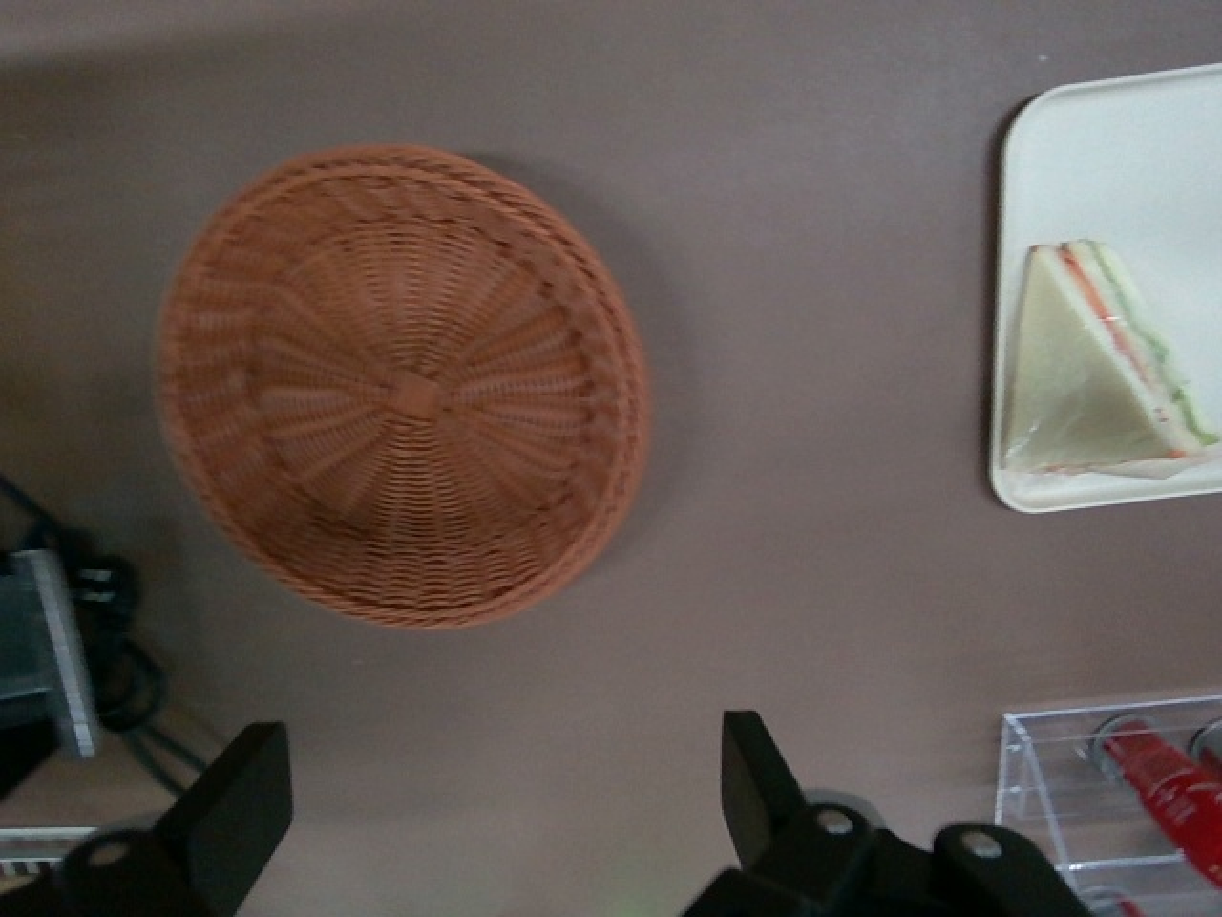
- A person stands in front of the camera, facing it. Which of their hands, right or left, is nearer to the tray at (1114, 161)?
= left
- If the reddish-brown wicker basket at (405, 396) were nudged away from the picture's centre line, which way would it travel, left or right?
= left
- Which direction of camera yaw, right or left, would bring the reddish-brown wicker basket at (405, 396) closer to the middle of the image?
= left
